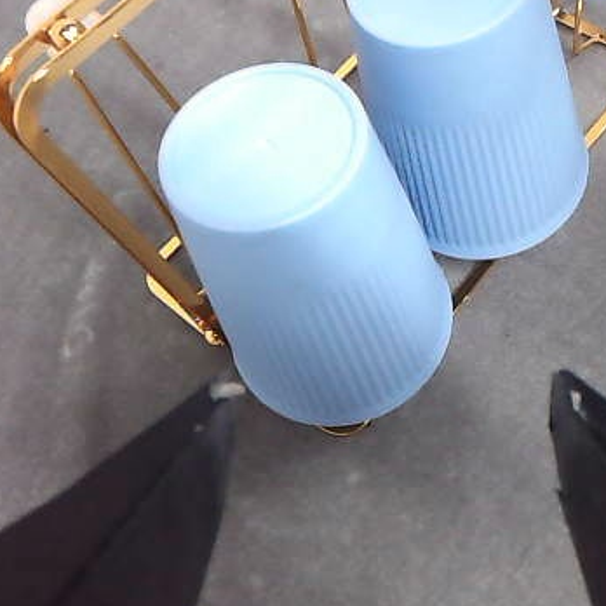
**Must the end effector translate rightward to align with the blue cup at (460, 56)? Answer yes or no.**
Yes.

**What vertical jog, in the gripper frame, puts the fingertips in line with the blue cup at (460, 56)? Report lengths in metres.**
Up: 0.034 metres.

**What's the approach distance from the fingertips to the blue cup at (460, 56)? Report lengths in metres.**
0.116 metres.

